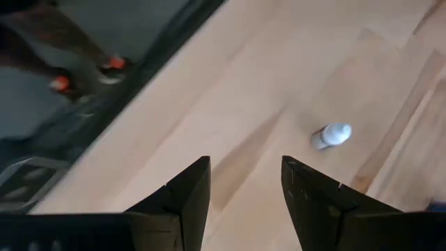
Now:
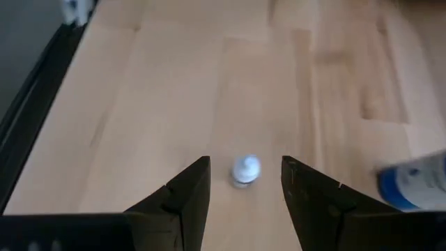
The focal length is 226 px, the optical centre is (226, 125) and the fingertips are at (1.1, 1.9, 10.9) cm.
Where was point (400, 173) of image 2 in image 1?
out of view
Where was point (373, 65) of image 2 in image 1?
out of view
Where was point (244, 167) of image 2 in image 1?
[339, 130]
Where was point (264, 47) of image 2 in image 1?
[396, 51]
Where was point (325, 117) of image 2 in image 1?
[414, 136]
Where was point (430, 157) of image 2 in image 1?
out of view
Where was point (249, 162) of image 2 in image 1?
[345, 128]
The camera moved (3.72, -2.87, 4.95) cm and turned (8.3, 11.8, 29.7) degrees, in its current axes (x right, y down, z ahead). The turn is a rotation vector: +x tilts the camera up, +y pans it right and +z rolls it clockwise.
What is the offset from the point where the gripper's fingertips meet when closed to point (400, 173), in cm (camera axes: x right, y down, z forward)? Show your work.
Same point in image 1: out of view, so can't triangulate
Estimated depth ≈ 15.8 cm
Right of the camera = (x - centre x) * depth / focal length = (400 - 226) * 15.8 / 226 = 12.2 cm
Down from the camera = (y - centre y) * depth / focal length = (173 - 125) * 15.8 / 226 = 3.4 cm
From the fingertips = (right, down, depth) - fingertips = (12.2, 3.4, 15.8) - (1.1, 1.9, 10.9) = (11.1, 1.5, 4.9) cm
Between the fingers? no
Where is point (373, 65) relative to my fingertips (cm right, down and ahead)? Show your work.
Same point in image 1: out of view, so can't triangulate
Estimated depth ≈ 22.2 cm
Right of the camera ≈ 14.7 cm
Down from the camera ≈ -6.0 cm
From the fingertips = (right, down, depth) - fingertips = (14.7, -6.0, 22.2) - (1.1, 1.9, 10.9) = (13.6, -7.9, 11.3) cm
Between the fingers? no
